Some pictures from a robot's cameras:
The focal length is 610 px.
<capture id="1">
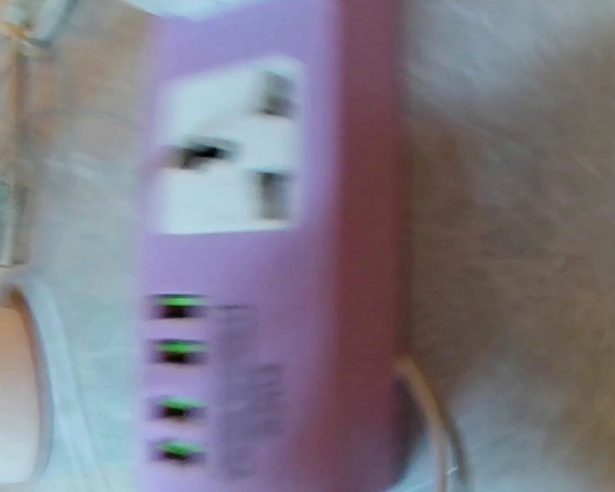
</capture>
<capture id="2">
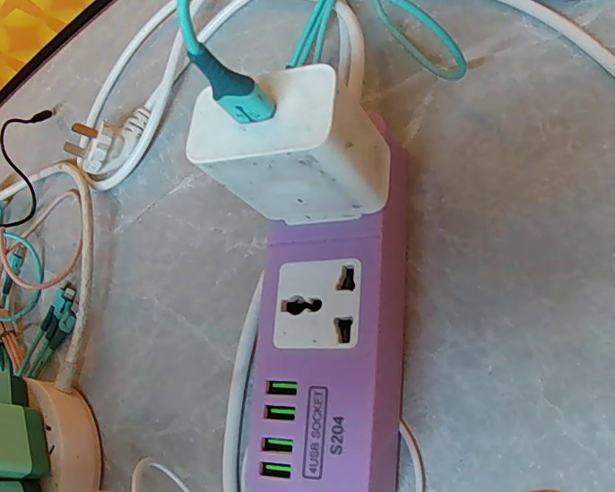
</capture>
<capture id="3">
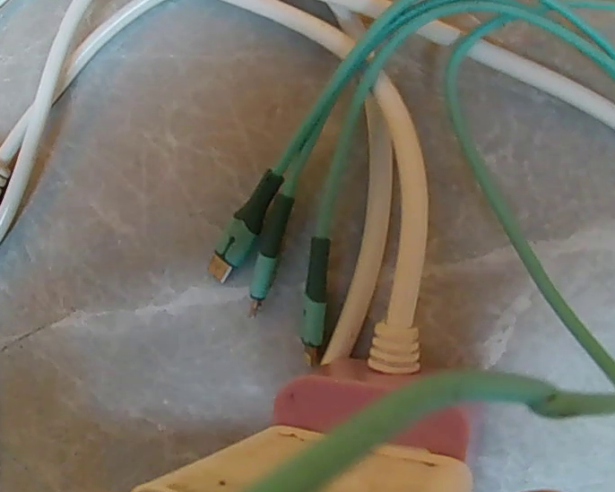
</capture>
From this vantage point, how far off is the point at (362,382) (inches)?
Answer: 6.0
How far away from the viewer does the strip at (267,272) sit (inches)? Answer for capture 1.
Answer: 4.3
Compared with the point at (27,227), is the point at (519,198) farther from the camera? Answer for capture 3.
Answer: nope
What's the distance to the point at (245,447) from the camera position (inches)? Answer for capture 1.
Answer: 4.3
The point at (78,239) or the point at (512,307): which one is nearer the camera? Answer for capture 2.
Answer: point at (512,307)
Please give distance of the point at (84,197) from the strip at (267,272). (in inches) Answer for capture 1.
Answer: 5.8
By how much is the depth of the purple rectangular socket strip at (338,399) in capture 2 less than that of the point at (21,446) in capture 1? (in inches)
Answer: 1.3
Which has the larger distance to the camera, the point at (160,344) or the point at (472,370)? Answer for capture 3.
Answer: point at (160,344)
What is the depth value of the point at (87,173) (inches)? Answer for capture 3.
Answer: 8.3
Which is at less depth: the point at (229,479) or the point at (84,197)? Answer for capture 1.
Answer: point at (229,479)
